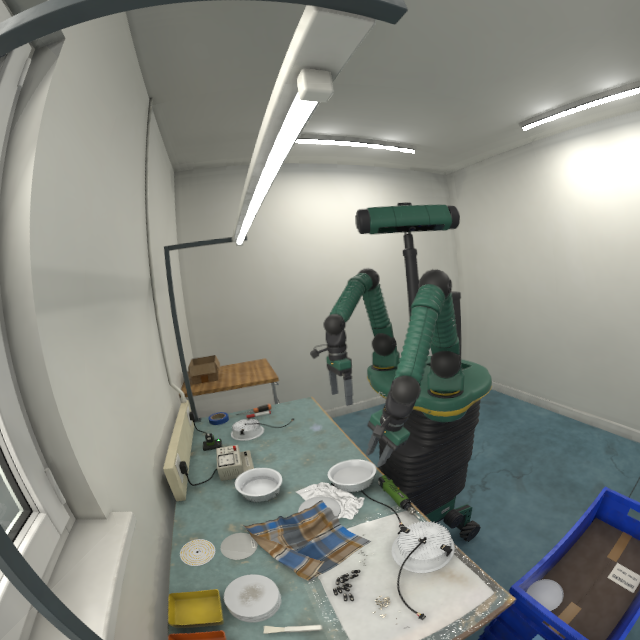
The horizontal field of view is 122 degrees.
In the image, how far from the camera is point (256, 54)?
1030 millimetres

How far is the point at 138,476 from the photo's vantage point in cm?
68.7

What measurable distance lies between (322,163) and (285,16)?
197.4 cm

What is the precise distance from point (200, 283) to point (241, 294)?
0.39 m

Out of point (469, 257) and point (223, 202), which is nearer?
point (223, 202)

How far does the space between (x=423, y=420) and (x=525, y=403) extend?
7.708 ft

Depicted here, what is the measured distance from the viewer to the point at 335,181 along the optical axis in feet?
9.19

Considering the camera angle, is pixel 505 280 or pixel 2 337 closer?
pixel 2 337

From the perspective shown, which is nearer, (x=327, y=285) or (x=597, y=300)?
(x=597, y=300)

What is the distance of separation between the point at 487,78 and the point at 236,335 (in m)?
2.79

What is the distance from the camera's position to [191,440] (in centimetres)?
127.6

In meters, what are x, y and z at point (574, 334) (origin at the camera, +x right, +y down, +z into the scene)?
(2.264, 0.129, 2.009)

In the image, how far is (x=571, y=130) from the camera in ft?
5.10

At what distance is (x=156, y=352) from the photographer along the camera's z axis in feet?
4.13

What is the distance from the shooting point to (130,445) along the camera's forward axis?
0.70 m

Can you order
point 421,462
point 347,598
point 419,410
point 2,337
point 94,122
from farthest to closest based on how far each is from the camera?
point 421,462 > point 419,410 > point 94,122 > point 347,598 > point 2,337

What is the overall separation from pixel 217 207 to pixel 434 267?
242.0cm

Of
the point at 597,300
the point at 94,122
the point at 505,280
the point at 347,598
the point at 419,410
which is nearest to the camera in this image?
the point at 347,598

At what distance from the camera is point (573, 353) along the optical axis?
6.663ft

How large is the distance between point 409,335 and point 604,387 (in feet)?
8.14

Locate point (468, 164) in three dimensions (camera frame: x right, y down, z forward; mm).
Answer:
(1675, -1754, 2802)

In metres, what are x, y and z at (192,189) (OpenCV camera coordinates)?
(-1.151, -1.179, 2.381)

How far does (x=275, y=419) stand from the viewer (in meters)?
1.50
